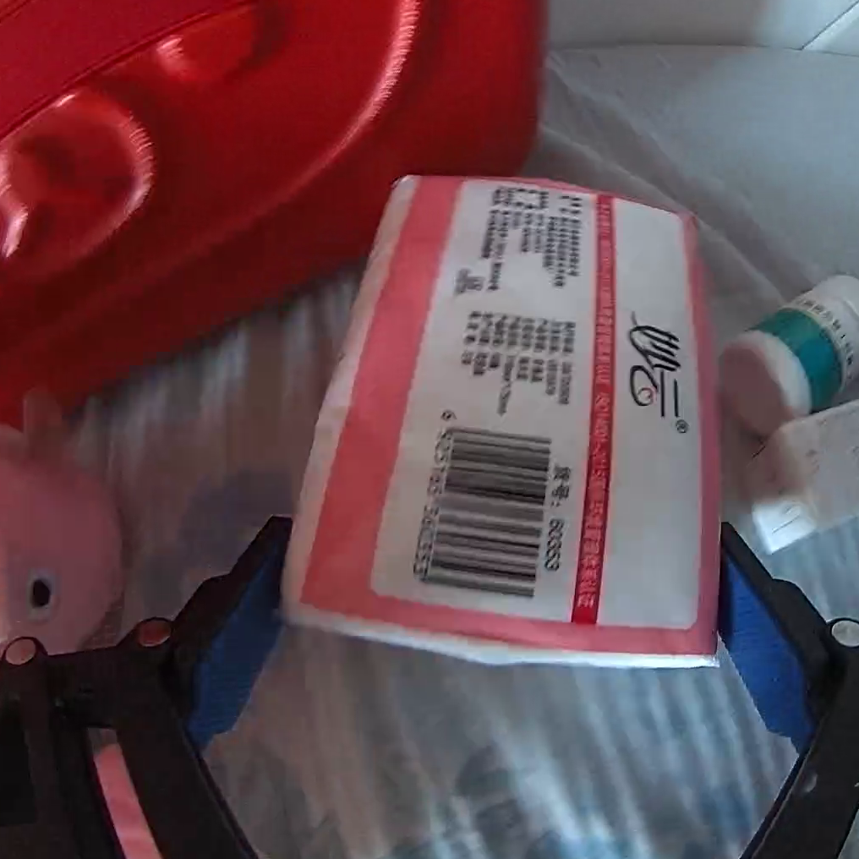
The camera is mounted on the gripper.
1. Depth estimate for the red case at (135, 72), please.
66 millimetres
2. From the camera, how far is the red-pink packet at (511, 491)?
87 millimetres
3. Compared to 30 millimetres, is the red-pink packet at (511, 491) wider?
yes
